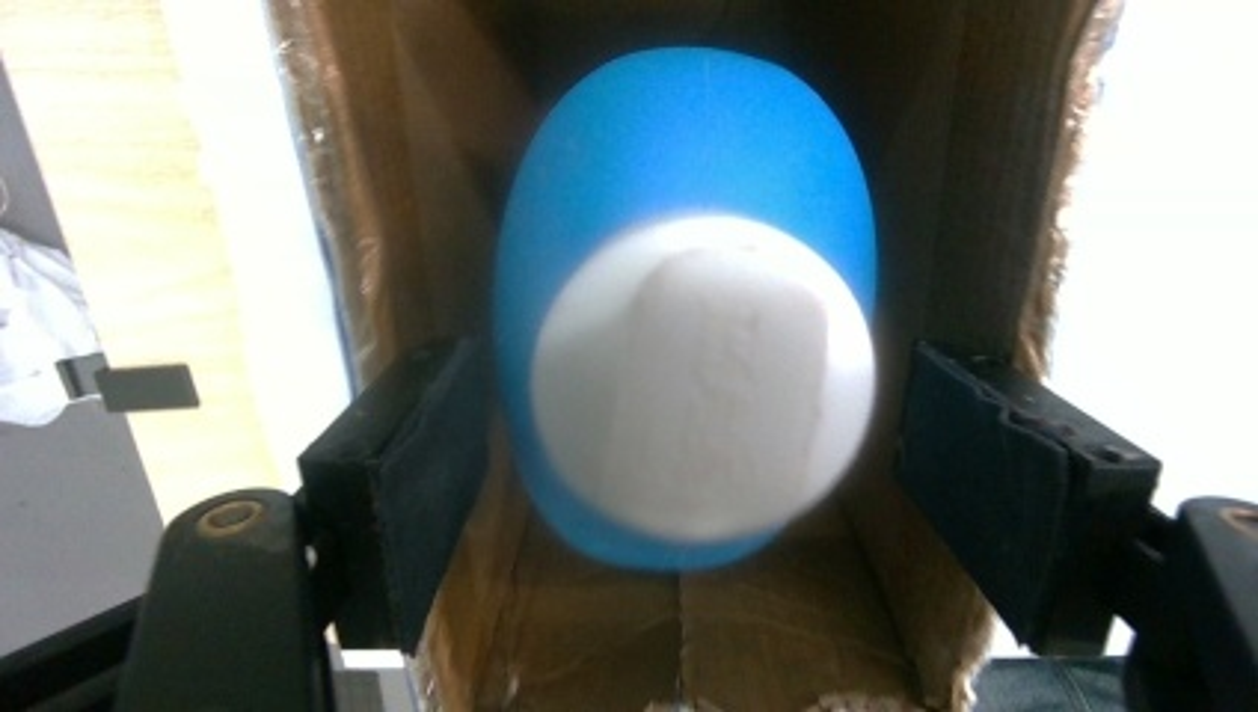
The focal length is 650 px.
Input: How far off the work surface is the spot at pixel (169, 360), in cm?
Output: Approximately 0.0 centimetres
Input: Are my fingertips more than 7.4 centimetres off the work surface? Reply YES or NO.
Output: YES
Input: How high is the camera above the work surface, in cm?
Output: Approximately 25.6 centimetres
